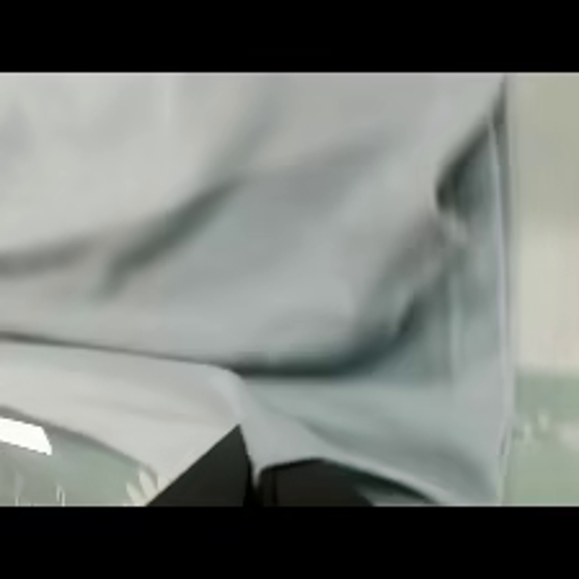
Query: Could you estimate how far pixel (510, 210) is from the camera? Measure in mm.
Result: About 185 mm.
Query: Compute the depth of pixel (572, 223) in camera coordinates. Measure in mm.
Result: Pixel (572, 223) sits about 174 mm away.
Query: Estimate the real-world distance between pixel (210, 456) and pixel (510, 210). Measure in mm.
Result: ~119 mm
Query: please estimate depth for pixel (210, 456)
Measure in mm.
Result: Looks like 161 mm.
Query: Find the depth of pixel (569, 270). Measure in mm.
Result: Estimated at 179 mm.
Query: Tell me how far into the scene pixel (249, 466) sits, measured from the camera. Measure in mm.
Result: 173 mm, roughly.
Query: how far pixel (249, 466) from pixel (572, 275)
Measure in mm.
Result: 113 mm or so.
